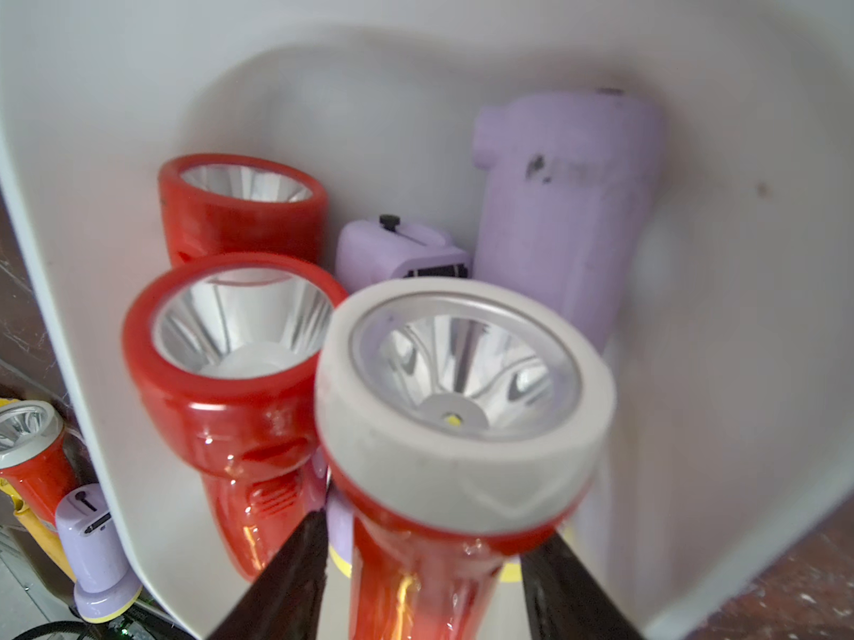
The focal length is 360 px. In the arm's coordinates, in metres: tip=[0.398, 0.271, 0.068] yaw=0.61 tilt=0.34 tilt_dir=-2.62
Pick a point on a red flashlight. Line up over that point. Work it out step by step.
Red flashlight: pixel (224, 329)
Spot straight below the gripper: (422, 527)
Gap right in the image ≈ -0.051 m
Gap up in the image ≈ 0.047 m
Image right, in the arm's axes = (cos(yaw), sin(yaw)) = (cos(0.61), sin(0.61)) = (0.820, 0.573)
Image up, in the arm's axes = (-sin(yaw), cos(yaw)) = (-0.573, 0.820)
Move = gap right × image right + gap up × image up = -0.051 × (0.820, 0.573) + 0.047 × (-0.573, 0.820) = (-0.069, 0.009) m
Goal = tip + move = (0.398, 0.271) + (-0.069, 0.009) = (0.329, 0.280) m
Length of the move = √((-0.069)² + 0.009²) = 0.070 m
Already lined up (within 0.02 m)? 0.070 ≥ 0.02, so no
